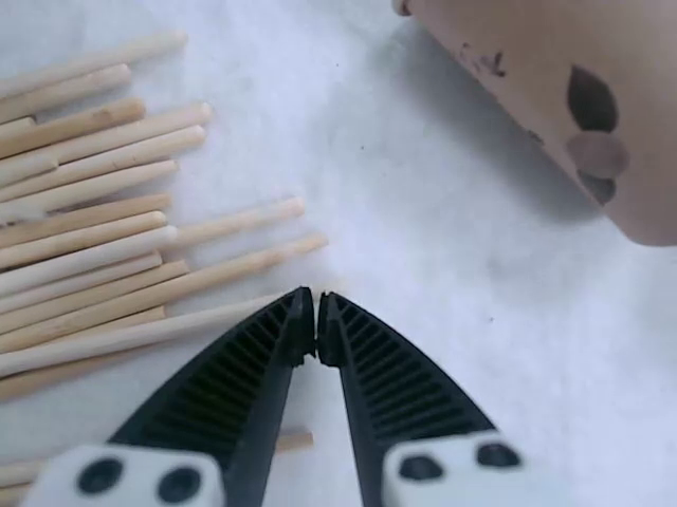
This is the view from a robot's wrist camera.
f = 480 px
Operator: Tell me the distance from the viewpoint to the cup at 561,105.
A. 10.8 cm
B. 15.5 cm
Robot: A
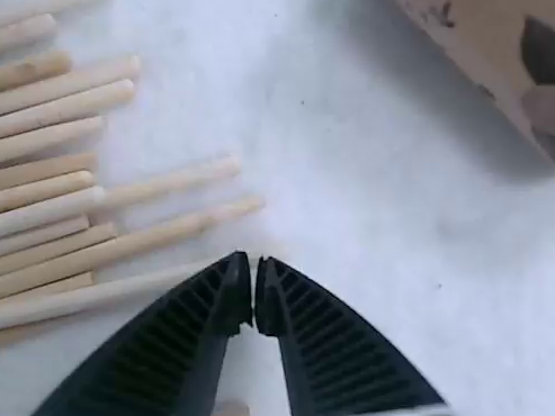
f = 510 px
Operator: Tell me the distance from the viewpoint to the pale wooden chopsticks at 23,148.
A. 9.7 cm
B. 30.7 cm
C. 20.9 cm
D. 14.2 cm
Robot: D
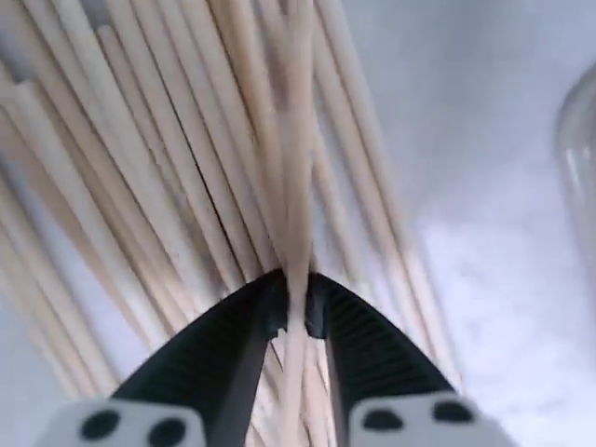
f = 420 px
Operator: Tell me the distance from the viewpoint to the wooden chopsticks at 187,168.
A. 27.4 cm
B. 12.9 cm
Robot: B
